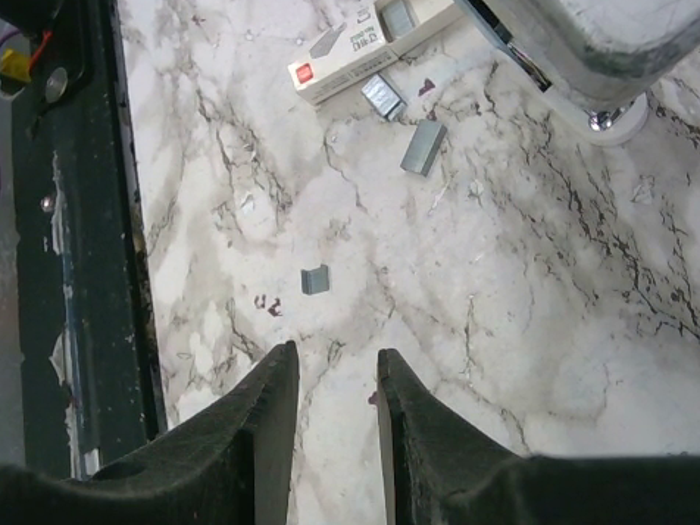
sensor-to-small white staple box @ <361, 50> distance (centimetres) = 29.0
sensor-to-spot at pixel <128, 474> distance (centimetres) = 7.1
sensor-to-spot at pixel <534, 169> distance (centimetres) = 24.6
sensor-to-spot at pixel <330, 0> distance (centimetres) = 33.6
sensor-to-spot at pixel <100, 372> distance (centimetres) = 37.6
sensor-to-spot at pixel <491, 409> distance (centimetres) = 23.3
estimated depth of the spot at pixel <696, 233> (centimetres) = 20.7
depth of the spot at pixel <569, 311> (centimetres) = 22.5
